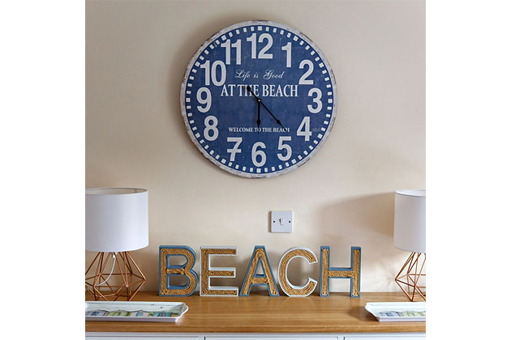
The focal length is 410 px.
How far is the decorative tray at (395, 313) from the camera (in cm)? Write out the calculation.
Opposite edges: (365, 309), (426, 309)
Real size ≈ 23.2 cm
Size in pixels = 426 - 365 = 61 px
Distance = focal length · real size / size in pixels = 410 · 23.2 / 61 = 155.9 cm
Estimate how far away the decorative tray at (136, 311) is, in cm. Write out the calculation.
Opposite edges: (85, 310), (186, 312)
Real size ≈ 39.1 cm
Size in pixels = √((186 - 85)² + (312 - 310)²) = 101 px
Distance = focal length · real size / size in pixels = 410 · 39.1 / 101 = 158.7 cm
